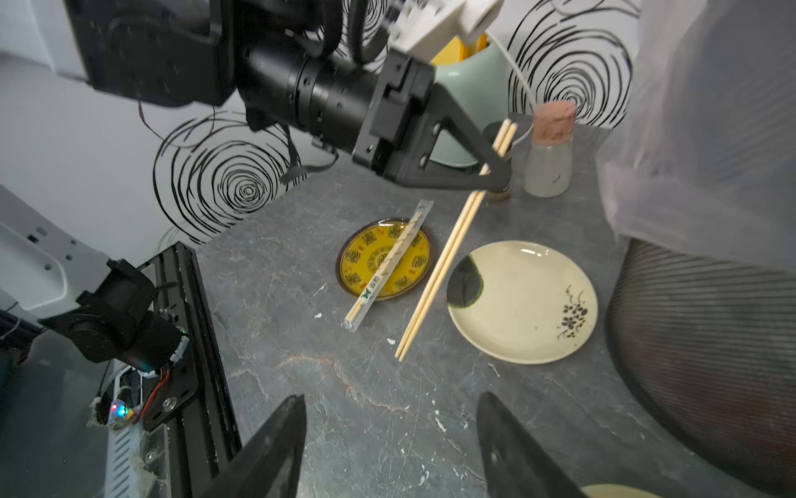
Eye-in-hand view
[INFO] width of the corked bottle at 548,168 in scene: 2.1 inches
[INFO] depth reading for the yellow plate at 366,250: 17.6 inches
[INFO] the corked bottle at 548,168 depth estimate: 15.4 inches
